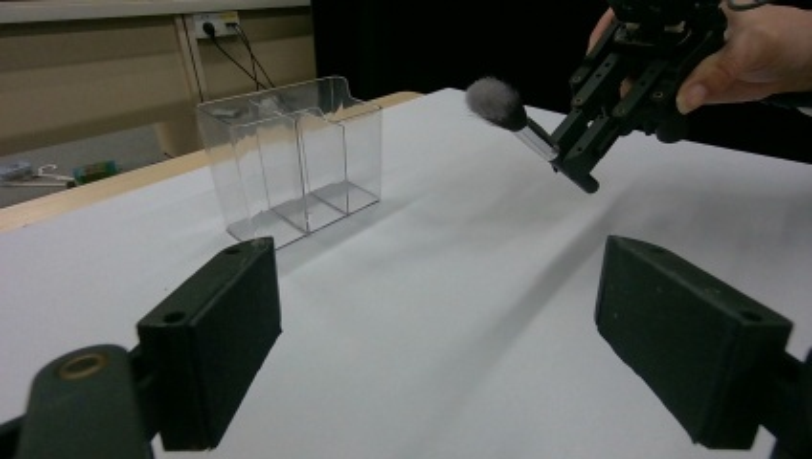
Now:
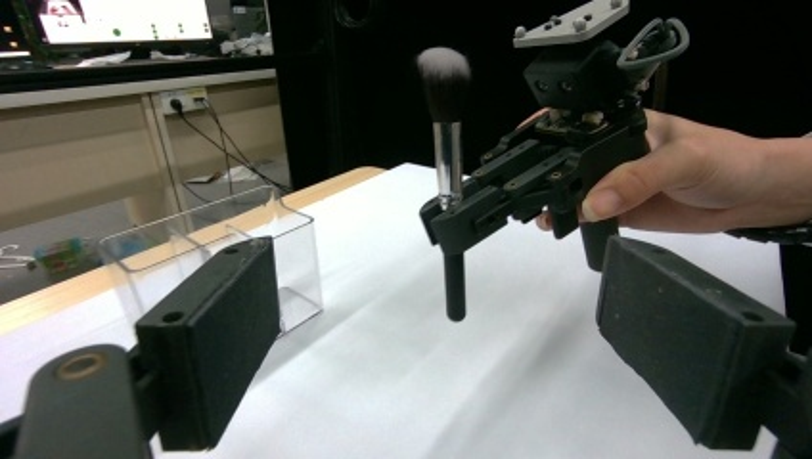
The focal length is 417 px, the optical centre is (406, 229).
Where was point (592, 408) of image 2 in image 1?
hidden
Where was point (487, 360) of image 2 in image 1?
[534, 247]
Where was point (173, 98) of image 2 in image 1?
[206, 21]
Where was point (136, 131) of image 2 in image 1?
[170, 53]
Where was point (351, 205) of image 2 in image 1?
[397, 120]
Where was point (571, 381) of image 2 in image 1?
hidden
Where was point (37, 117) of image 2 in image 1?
[75, 33]
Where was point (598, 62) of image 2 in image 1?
out of view
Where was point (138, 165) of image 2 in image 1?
[171, 89]
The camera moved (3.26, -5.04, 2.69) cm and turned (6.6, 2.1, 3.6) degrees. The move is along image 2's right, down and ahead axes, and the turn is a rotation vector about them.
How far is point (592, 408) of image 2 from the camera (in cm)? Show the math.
In image 1: hidden, so can't triangulate
Depth ≈ 26.6 cm
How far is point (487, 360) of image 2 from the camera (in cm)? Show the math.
In image 1: (534, 247)
Lens distortion: small
Corrected for the turn = (534, 247) rotated by (-6.6, -2.1, -3.6) degrees = (521, 287)
Disparity in y = 287 − 360 = -73 px
Pixels from centre = 287 − 229 = 58 px
Depth = (focal length × move down − pixels from centre × move ahead) ÷ disparity = (417 × (-5.04) − 58 × 2.69) ÷ (-73) = (-2101.68 − 156.02) ÷ (-73) = -2257.7 ÷ (-73) = 30.9 cm
